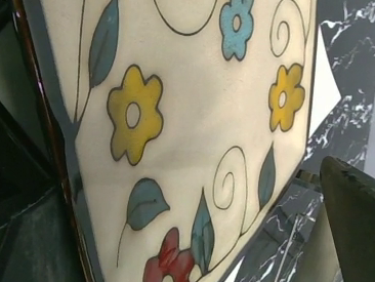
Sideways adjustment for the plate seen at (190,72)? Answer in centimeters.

1.0 cm to the left

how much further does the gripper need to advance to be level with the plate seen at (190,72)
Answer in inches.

around 1.2 in

